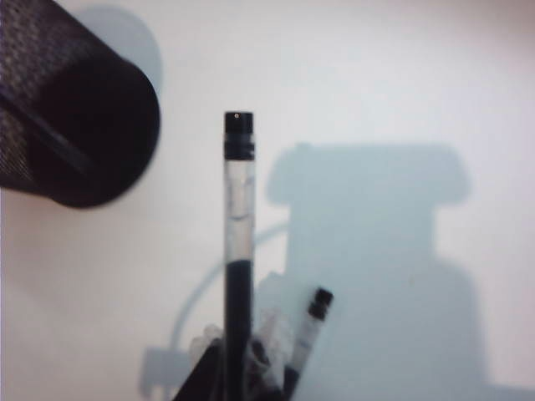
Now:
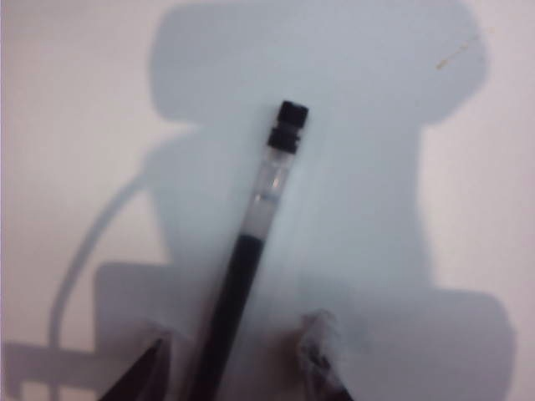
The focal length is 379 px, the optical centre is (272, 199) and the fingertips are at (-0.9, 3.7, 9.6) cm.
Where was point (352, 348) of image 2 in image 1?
out of view
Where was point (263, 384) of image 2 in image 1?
out of view
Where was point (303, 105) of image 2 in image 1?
[330, 292]
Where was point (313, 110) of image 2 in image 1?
[335, 295]
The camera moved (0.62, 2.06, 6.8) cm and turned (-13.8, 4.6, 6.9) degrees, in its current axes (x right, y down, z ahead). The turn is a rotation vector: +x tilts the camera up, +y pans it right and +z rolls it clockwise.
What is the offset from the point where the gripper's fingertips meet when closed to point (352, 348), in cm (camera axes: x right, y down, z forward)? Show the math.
Same point in image 1: out of view, so can't triangulate
Depth: about 10.3 cm
Right of the camera = (x - centre x) * depth / focal length = (352 - 272) * 10.3 / 379 = 2.2 cm
Down from the camera = (y - centre y) * depth / focal length = (348 - 199) * 10.3 / 379 = 4.0 cm
From the fingertips = (right, down, depth) - fingertips = (2.2, 4.0, 10.3) - (-0.9, 3.7, 9.6) = (3.1, 0.3, 0.7) cm
Between the fingers? maybe
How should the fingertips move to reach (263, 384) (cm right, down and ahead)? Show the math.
Same point in image 1: out of view, so can't triangulate
Depth: about 10.6 cm
Right of the camera = (x - centre x) * depth / focal length = (263 - 272) * 10.6 / 379 = -0.3 cm
Down from the camera = (y - centre y) * depth / focal length = (384 - 199) * 10.6 / 379 = 5.2 cm
From the fingertips = (right, down, depth) - fingertips = (-0.3, 5.2, 10.6) - (-0.9, 3.7, 9.6) = (0.6, 1.5, 1.0) cm
Between the fingers? maybe
